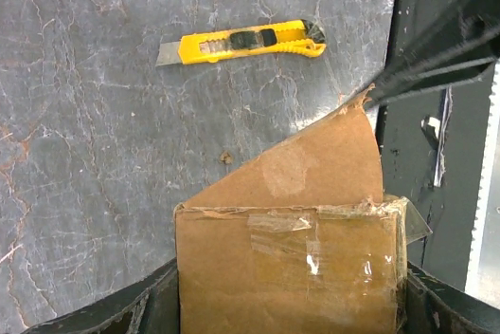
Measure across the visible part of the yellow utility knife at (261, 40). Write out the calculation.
True size ≈ 14.3 cm
Edge pixels: (160, 46), (323, 37)
Apparent size = √((323 - 160)² + (46 - 37)²) = 163 px
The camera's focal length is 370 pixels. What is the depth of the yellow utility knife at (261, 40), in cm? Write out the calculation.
Distance = focal length · true size / apparent size = 370 · 14.3 / 163 = 32.5 cm
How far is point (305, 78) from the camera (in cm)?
34.1
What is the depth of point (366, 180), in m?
0.109
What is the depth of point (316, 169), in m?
0.110
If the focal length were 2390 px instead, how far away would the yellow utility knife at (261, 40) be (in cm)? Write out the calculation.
Distance = focal length · true size / apparent size = 2390 · 14.3 / 163 = 209.7 cm
